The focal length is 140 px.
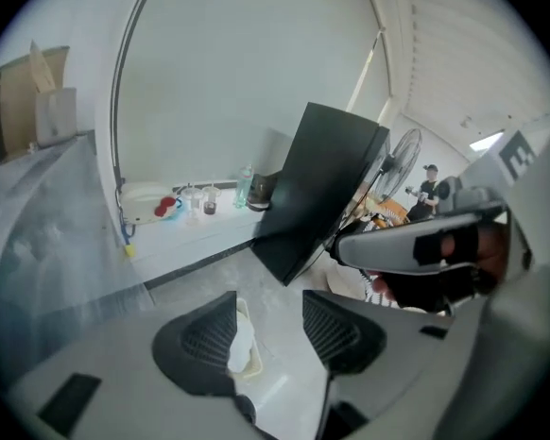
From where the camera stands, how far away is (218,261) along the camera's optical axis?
939mm

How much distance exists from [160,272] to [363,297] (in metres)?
1.29

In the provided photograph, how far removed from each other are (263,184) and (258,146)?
0.801ft

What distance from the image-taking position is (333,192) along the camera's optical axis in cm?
61.4

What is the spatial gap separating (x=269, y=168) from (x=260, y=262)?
0.72 m

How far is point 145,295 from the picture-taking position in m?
0.45

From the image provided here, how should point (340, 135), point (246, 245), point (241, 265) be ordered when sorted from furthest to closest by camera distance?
point (246, 245) > point (241, 265) > point (340, 135)

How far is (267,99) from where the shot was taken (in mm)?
659

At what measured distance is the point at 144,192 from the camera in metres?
0.41

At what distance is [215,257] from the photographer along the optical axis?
89.4 cm

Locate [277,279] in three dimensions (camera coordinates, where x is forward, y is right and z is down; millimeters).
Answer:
(1005, 19, 444)

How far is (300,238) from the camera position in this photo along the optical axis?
0.79 metres

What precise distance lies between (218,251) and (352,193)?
0.83 m

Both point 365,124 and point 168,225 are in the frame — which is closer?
point 365,124

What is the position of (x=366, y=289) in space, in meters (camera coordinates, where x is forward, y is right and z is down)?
(0.691, 0.522, 0.394)

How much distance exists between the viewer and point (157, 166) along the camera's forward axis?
0.51 meters

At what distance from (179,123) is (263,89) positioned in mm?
467

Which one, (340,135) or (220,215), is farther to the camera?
(220,215)

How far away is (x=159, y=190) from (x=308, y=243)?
74.4 cm

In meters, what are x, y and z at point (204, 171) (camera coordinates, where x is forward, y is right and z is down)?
(0.698, -0.379, -0.265)

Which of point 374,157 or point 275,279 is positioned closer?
point 374,157

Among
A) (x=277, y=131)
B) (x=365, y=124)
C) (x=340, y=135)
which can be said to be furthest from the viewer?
(x=277, y=131)

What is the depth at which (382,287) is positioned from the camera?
10.6 centimetres
